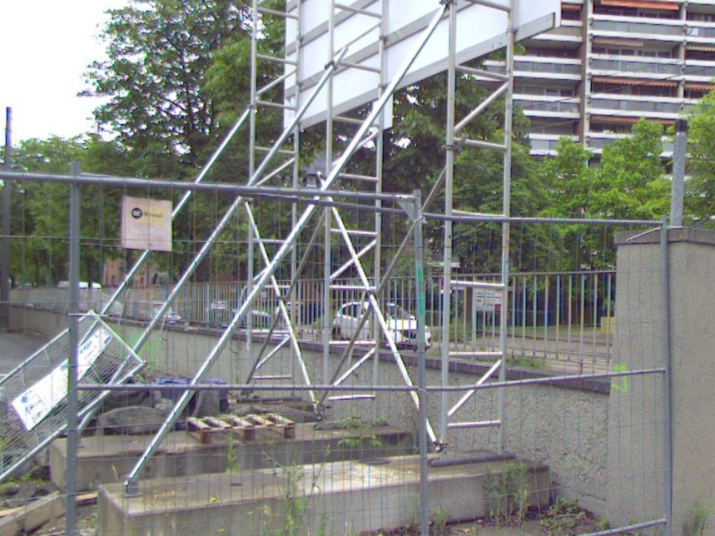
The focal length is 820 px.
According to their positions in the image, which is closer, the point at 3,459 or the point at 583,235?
the point at 3,459

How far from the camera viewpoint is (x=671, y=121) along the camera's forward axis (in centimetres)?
540

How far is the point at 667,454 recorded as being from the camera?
4881 mm

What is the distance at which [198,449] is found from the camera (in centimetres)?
664

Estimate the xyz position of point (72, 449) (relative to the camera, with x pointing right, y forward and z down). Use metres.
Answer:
(-2.07, 6.17, 1.28)

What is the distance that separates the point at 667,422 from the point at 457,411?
2411 millimetres

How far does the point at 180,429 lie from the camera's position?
699 cm

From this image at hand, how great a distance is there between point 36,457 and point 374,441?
280 cm

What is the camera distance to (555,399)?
591 cm

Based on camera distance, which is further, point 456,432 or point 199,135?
point 199,135

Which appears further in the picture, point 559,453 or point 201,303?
point 201,303

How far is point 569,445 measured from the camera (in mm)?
5755

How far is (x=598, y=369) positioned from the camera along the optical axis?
579 cm

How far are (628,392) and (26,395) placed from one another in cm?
534

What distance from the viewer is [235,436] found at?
6.83 m

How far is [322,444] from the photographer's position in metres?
7.20

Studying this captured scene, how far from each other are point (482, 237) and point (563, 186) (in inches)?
484

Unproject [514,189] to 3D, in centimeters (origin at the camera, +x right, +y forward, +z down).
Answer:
(778, 3997, -371)

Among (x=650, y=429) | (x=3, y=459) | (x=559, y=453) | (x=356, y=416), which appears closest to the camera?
(x=650, y=429)

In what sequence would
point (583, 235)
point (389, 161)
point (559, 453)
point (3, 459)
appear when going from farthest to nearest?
point (583, 235) > point (389, 161) > point (3, 459) > point (559, 453)

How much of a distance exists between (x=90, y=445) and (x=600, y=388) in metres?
3.80

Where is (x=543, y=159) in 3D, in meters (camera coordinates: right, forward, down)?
(12.00, 51.93, -6.63)

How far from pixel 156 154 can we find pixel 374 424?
20278 millimetres
